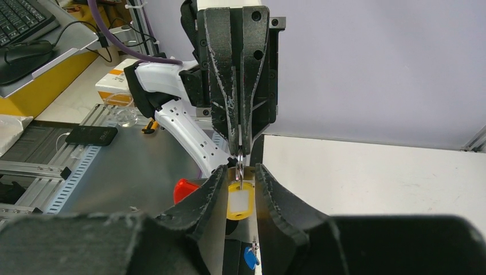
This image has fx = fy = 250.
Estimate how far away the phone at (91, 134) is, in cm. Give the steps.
Actual size ~ 14.8 cm
Endpoints: (69, 134), (114, 136)
Size in the image = sqrt((114 - 69)**2 + (136 - 134)**2) = 45 px
Distance from the camera = focal length * actual size / size in the image = 250 * 14.8 / 45 = 82.2 cm
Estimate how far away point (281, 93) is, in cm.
73.2
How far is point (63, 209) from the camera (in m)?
0.616
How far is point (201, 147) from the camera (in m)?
0.527
